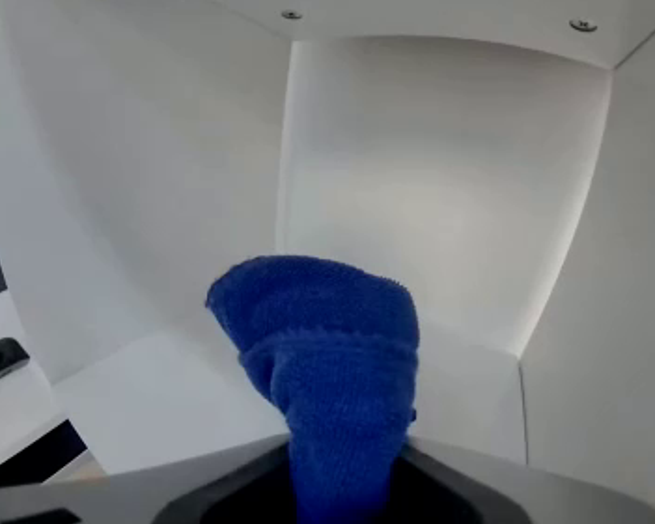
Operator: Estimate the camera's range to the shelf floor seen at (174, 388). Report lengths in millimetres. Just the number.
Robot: 142
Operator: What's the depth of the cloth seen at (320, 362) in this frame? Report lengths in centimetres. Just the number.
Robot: 7.6
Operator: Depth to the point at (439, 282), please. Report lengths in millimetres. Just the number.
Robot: 225
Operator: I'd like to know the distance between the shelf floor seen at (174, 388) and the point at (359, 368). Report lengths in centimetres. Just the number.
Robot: 12.5
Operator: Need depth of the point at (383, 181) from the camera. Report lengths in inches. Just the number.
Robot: 9.1
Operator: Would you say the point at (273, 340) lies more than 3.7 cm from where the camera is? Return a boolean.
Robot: True
